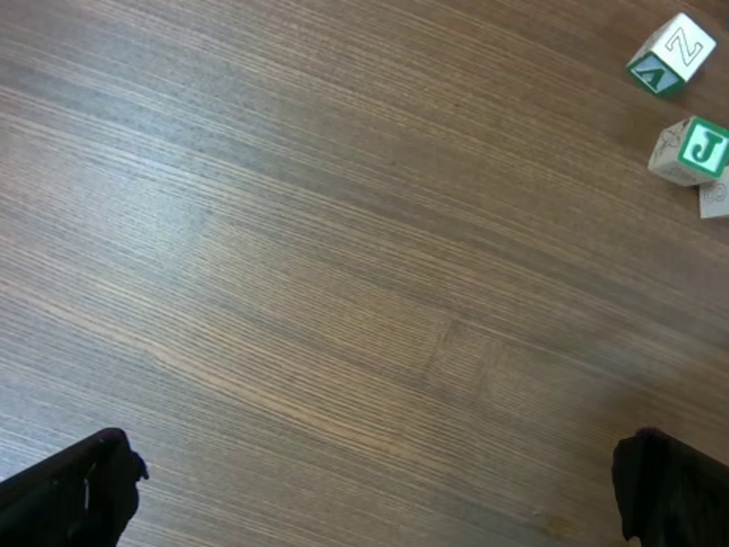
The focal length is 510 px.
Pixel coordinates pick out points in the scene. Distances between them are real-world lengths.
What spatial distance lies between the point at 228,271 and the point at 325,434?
0.118 metres

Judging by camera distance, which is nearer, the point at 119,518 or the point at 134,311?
the point at 119,518

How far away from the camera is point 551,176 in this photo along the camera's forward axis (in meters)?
0.326

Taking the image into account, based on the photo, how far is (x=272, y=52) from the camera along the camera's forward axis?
319 millimetres

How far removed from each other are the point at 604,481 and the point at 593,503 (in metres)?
0.016

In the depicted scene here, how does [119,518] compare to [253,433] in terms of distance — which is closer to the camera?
[119,518]

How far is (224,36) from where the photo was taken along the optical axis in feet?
1.043

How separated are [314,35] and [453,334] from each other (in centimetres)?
20.8

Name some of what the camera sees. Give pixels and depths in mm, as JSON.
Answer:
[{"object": "loose cubes", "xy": [696, 149], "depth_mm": 298}]

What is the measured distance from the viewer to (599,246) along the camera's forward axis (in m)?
0.327

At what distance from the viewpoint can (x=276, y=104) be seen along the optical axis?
31.9 cm

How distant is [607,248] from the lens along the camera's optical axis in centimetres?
32.7

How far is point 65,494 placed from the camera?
77mm

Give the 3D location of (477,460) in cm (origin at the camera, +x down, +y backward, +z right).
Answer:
(12.0, -32.4, 7.3)

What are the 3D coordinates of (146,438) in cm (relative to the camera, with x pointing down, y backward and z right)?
(10.1, -31.5, -13.3)

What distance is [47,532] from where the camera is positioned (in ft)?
0.245

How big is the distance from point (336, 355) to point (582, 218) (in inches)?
7.17
